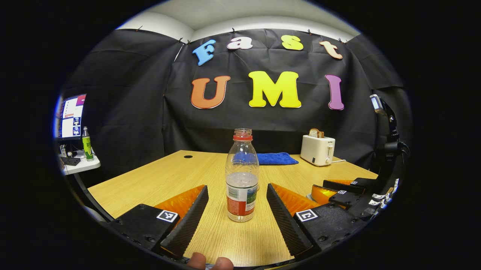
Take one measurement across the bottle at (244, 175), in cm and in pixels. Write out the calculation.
True size ≈ 5.1 cm
Edges: (225, 175), (259, 175)
Size in pixels = 259 − 225 = 34 px
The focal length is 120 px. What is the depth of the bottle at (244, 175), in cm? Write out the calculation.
Depth = focal length × true size / size in pixels = 120 × 5.1 / 34 = 18.0 cm
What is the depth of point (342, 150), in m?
0.644
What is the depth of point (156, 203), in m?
0.205
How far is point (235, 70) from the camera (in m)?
0.732
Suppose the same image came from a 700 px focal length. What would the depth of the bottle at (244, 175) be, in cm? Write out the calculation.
Depth = focal length × true size / size in pixels = 700 × 5.1 / 34 = 105.0 cm
